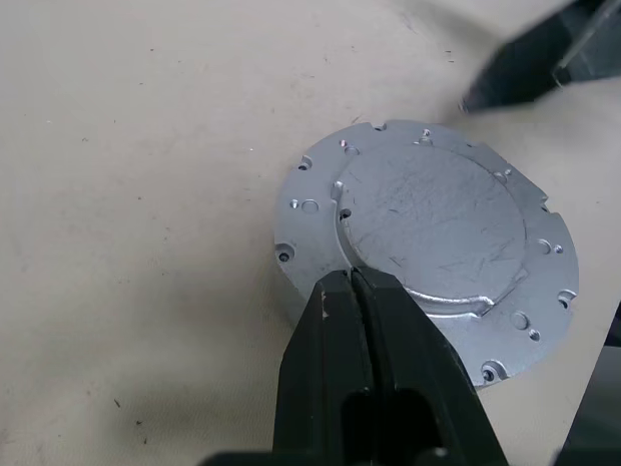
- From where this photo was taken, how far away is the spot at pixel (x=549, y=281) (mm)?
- Approx. 114 millimetres
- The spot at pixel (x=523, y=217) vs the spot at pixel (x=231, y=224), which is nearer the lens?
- The spot at pixel (x=523, y=217)
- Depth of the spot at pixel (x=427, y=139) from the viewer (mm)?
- Approx. 143 millimetres
